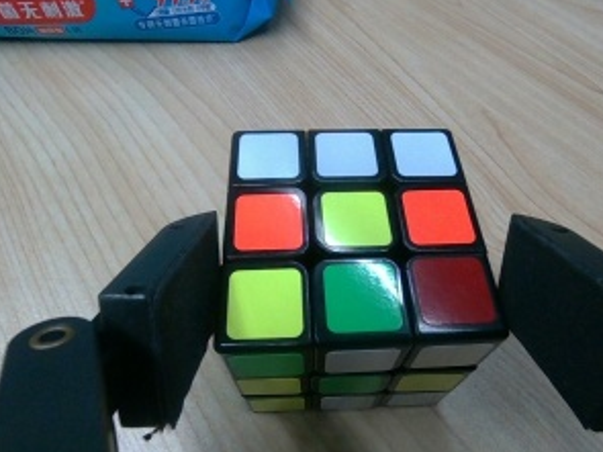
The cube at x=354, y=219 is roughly 5.0 centimeters across.
